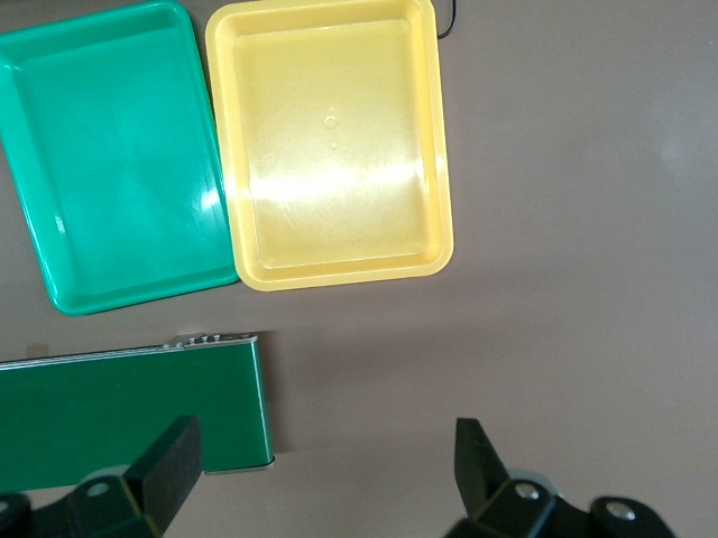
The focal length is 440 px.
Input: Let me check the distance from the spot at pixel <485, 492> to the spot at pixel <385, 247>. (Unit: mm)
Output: 443 millimetres.
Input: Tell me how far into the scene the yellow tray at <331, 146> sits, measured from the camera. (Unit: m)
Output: 0.534 metres.
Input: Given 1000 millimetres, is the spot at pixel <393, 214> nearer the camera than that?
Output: Yes.
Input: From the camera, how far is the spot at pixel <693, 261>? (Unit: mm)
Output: 550 millimetres.
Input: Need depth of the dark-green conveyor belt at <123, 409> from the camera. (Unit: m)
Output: 0.502 metres.
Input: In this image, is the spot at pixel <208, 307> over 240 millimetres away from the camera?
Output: Yes.
